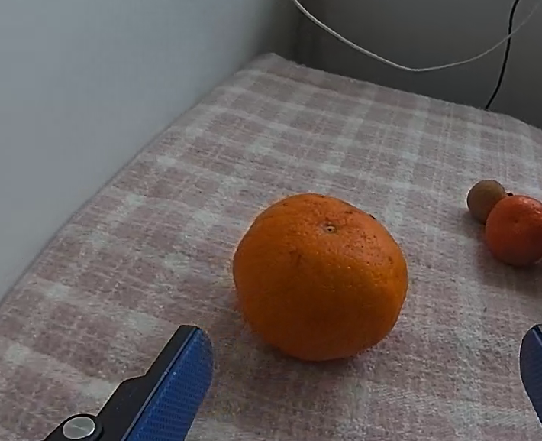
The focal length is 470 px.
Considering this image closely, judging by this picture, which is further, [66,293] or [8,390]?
[66,293]

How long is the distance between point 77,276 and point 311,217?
12.4 cm

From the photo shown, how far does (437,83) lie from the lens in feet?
1.708

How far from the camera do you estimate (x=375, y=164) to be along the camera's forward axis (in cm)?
31.7

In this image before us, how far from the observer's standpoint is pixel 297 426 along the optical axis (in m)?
0.170

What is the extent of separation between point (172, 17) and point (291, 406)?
25.1 cm

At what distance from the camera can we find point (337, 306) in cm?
16.7

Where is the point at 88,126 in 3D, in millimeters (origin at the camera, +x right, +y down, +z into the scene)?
(-106, -51, 251)

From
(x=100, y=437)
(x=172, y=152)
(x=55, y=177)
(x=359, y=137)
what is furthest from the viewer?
(x=359, y=137)

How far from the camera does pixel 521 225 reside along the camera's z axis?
0.234m

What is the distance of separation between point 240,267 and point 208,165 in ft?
0.432

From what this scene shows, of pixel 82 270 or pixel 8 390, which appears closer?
pixel 8 390

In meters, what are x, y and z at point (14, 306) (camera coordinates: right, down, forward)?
(-0.130, 0.042, 0.206)

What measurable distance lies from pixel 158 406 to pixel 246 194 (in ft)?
0.665

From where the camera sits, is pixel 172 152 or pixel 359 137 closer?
pixel 172 152

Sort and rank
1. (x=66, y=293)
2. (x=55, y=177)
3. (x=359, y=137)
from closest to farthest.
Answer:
1. (x=66, y=293)
2. (x=55, y=177)
3. (x=359, y=137)

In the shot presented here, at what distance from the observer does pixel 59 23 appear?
0.652ft

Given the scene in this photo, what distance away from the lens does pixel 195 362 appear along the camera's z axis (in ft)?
0.357

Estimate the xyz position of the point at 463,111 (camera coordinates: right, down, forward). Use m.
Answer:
(0.172, -0.099, 0.392)

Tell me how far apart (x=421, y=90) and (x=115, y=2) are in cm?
40.7

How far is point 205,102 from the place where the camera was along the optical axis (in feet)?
1.198

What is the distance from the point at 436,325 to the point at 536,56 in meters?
0.411

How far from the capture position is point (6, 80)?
18.0 centimetres
